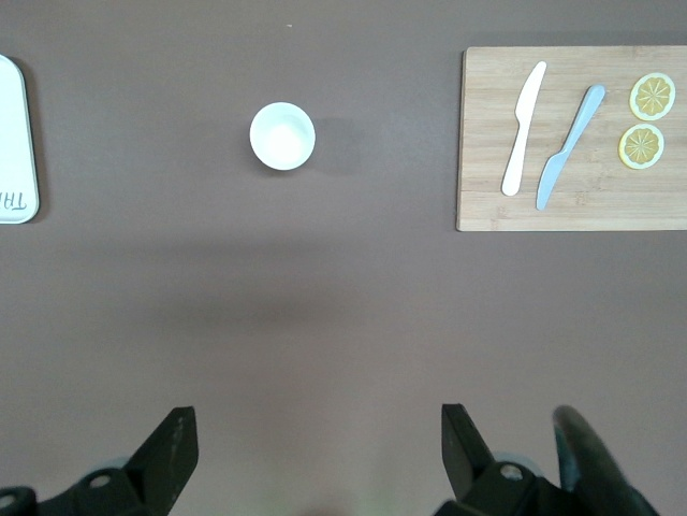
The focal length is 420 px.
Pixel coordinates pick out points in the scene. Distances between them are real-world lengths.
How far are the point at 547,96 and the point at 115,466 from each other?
841 millimetres

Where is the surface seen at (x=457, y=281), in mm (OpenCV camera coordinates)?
(161, 31, 599)

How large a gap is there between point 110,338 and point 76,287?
0.287ft

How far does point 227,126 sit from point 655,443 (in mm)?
805

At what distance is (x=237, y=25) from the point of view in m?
0.535

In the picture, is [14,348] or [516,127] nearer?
[516,127]

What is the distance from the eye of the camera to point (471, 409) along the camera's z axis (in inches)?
25.07

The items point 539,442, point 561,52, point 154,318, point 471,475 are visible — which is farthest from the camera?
point 539,442

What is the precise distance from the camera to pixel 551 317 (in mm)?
609

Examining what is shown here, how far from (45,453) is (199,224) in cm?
44.9

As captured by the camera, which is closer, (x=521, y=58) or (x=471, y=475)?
(x=471, y=475)

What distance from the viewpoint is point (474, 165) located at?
55.9cm

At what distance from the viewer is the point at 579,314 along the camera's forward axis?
60.9 centimetres

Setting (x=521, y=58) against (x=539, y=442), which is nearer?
(x=521, y=58)

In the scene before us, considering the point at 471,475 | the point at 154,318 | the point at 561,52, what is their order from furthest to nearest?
1. the point at 154,318
2. the point at 561,52
3. the point at 471,475

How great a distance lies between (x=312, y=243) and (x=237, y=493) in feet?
1.398

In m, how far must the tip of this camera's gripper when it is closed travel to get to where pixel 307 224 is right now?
0.436

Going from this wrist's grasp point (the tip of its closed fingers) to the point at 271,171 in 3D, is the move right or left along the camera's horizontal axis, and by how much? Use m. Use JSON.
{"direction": "left", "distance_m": 0.092}

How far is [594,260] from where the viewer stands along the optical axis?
1.946 ft

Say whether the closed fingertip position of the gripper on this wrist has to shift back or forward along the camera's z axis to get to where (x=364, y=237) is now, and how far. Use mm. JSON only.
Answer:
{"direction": "forward", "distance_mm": 423}

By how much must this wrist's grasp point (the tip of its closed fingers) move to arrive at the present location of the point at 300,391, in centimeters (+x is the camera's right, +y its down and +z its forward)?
(-5.9, 14.1, 46.7)

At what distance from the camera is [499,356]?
0.620 m

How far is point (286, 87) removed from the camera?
550mm

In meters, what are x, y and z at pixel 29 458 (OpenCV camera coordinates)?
(-0.500, 0.313, 0.650)

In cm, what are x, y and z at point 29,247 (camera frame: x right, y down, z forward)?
(-45.2, -1.7, 58.8)

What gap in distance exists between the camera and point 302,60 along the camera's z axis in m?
0.544

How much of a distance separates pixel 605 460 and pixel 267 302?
0.530 meters
